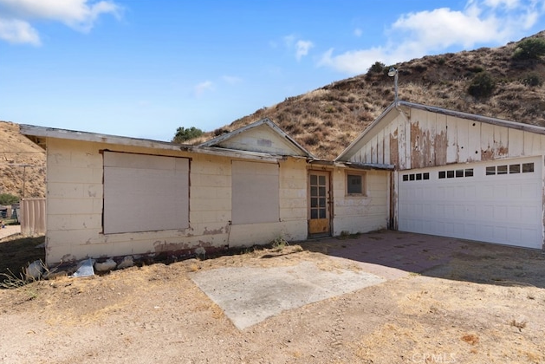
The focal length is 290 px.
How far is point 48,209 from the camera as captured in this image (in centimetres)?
540

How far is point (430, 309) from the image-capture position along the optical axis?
155 inches

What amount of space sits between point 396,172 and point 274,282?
27.0 feet

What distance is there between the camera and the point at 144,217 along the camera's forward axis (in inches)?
251

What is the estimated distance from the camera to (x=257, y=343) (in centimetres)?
314

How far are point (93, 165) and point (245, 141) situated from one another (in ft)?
19.6

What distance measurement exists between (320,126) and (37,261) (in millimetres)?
23104

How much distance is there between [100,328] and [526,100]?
32.6 m

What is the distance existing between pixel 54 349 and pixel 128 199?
3591mm

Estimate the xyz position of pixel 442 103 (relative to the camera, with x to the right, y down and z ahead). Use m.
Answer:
(16.52, -7.64, 27.75)

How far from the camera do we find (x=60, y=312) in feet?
12.9

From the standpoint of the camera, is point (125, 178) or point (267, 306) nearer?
point (267, 306)

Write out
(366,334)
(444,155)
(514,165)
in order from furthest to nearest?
1. (444,155)
2. (514,165)
3. (366,334)

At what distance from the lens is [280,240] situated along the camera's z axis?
8.54 meters

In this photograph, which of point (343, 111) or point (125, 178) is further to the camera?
point (343, 111)

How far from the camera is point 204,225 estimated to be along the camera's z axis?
7.23 meters

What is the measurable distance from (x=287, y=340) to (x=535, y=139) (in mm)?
8671

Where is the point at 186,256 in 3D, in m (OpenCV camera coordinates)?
(-2.05, 1.79, 6.86)

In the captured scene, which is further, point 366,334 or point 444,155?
point 444,155

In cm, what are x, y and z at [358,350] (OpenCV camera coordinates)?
(89, 174, 296)

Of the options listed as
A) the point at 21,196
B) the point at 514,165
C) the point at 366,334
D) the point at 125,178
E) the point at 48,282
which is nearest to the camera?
the point at 366,334

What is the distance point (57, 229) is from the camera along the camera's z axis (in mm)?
5481

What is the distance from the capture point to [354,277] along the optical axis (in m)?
5.48
